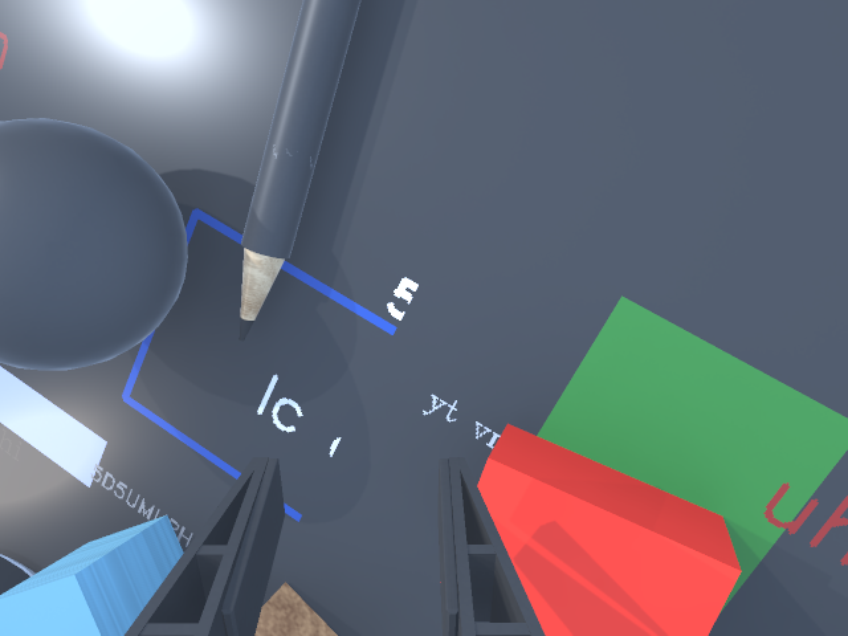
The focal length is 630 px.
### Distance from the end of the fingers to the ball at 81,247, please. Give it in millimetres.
Around 72 mm, I'd say.

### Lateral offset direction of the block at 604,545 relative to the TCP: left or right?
Right, no doubt.

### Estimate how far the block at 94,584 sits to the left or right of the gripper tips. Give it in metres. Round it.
0.07 m to the left, roughly.

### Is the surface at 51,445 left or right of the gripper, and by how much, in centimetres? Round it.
I'd say 10 cm to the left.

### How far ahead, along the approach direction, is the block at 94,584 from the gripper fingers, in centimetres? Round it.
About 2 cm, forward only.

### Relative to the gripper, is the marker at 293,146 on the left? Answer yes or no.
yes

